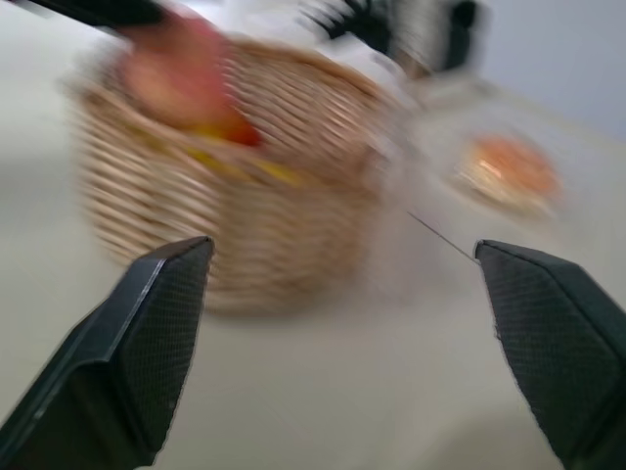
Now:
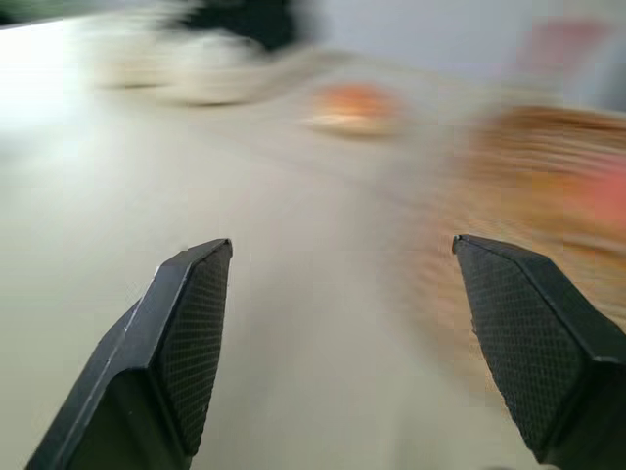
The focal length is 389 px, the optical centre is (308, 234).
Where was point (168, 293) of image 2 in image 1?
on the gripper
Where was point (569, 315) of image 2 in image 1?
on the gripper
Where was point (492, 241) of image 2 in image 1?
on the gripper
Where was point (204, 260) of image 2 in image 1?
on the gripper
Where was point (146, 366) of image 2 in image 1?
on the gripper
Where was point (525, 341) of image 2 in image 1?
on the gripper
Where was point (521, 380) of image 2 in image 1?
on the gripper
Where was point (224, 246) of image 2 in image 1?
on the gripper
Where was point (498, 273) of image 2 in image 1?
on the gripper
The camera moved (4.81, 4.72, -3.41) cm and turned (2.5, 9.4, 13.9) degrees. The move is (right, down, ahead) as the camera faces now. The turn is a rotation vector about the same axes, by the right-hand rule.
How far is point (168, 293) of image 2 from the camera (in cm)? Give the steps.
Same point in image 1: it moves with the camera, so can't triangulate
Depth ≈ 6.8 cm
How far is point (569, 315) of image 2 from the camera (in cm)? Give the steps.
Same point in image 1: it moves with the camera, so can't triangulate
Depth ≈ 6.2 cm
